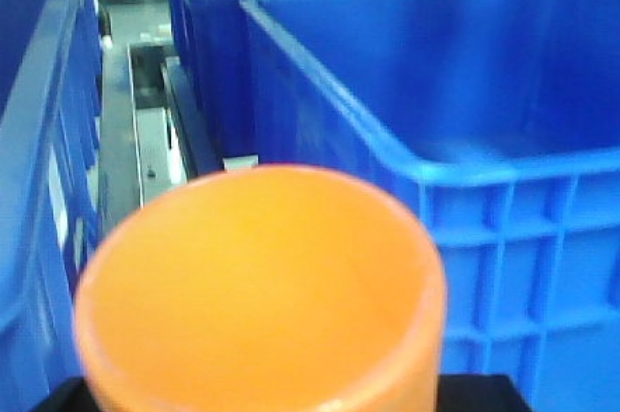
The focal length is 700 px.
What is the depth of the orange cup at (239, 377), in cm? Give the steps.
True span ≈ 4.1 cm
Opposite edges: (86, 377), (436, 377)
Apparent span = 436 - 86 = 350 px
Distance = focal length * true span / apparent span = 700 * 4.1 / 350 = 8.2 cm
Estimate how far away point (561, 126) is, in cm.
66.8
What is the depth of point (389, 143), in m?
0.284
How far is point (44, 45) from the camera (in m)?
0.409
